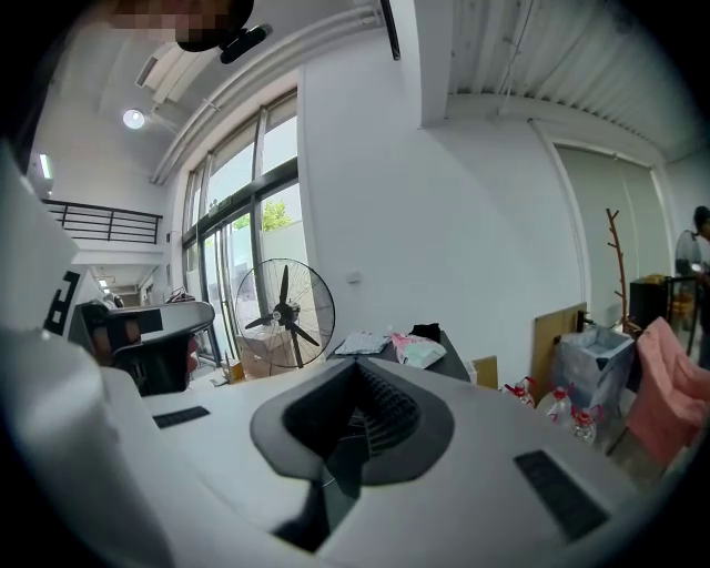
Find which of the spot at x=296, y=318 and the spot at x=240, y=180 lies farther from the camera. spot at x=240, y=180
Taking 18 ft as the threshold, is the spot at x=225, y=322 beyond it from the camera? Nope
From the camera, how far is the spot at x=421, y=326? Answer in feet. 3
please estimate depth for the spot at x=396, y=286
Answer in feet. 4
